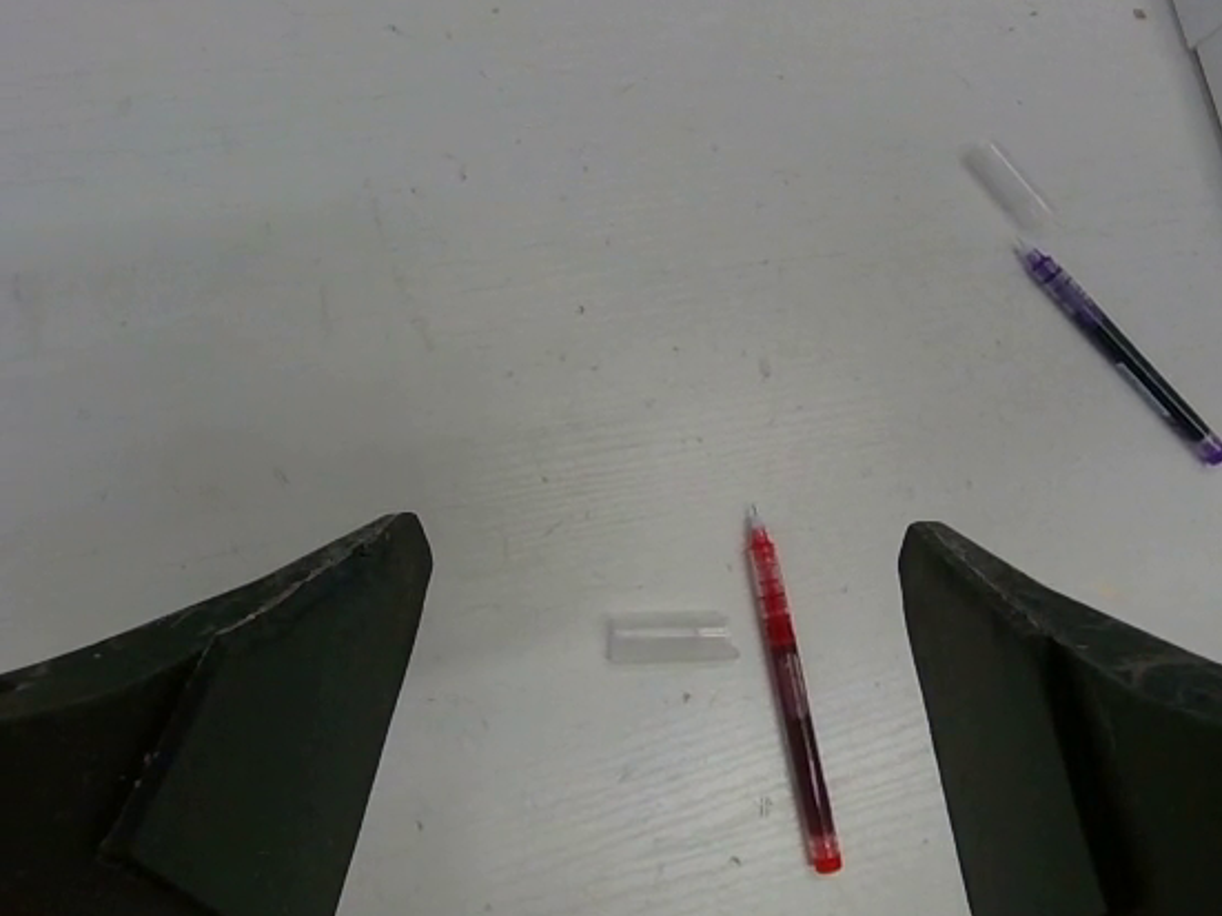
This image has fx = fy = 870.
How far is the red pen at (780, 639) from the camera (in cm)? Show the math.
Physical span ≈ 12.3 cm
Opposite edges: (754, 508), (827, 871)
Apparent span = √((827 - 754)² + (871 - 508)²) = 370 px
Distance from the camera = focal length · physical span / apparent span = 870 · 12.3 / 370 = 28.9 cm
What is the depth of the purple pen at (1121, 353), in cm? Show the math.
Physical span ≈ 12.0 cm
Opposite edges: (1021, 244), (1221, 462)
Apparent span = √((1221 - 1021)² + (462 - 244)²) = 296 px
Distance from the camera = focal length · physical span / apparent span = 870 · 12.0 / 296 = 35.3 cm
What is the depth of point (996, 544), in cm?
32.9
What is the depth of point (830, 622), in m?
0.31
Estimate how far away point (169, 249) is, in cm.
28.1
